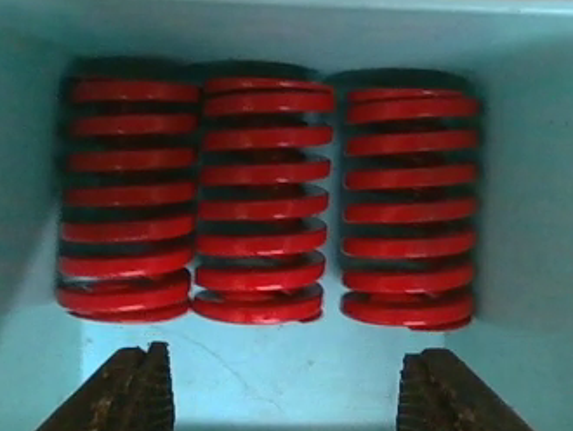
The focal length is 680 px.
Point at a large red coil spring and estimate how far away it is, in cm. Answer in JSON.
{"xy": [129, 157], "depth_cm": 13.8}
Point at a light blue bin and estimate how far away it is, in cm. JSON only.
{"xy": [287, 409], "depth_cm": 17.0}
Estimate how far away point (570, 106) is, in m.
0.113
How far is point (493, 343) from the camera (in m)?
0.139
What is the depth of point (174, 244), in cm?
14.4
